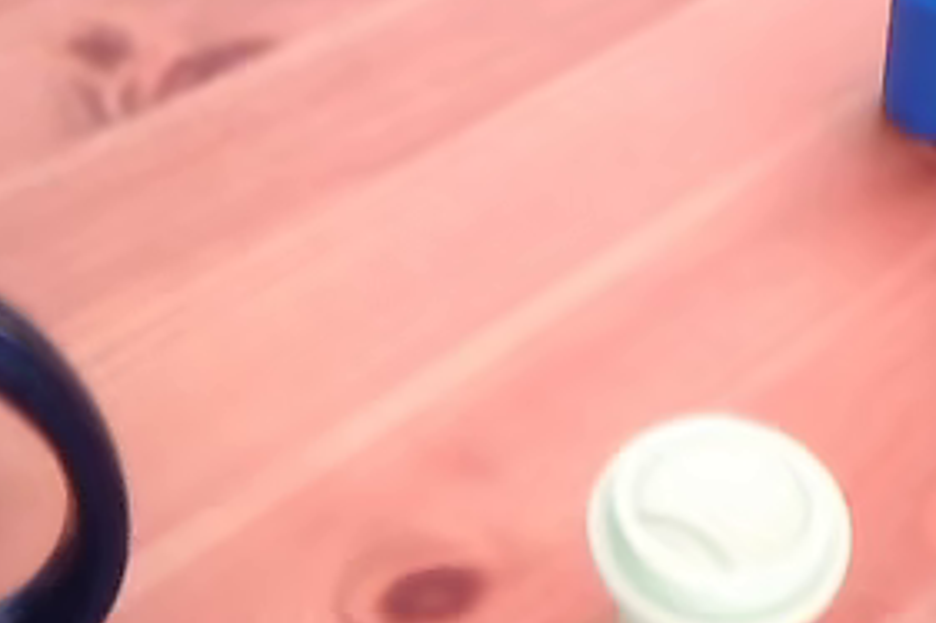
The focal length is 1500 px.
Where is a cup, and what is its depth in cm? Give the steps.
Pixel: (714, 521)
Edges: (616, 603), (847, 526)
Size in pixels = sqrt((847 - 616)^2 + (603 - 526)^2) = 243 px
Actual size: about 3.4 cm
Depth = focal length * actual size / size in pixels = 1500 * 3.4 / 243 = 21.0 cm
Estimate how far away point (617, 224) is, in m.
0.305
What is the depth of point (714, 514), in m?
0.207
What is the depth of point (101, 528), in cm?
20.1
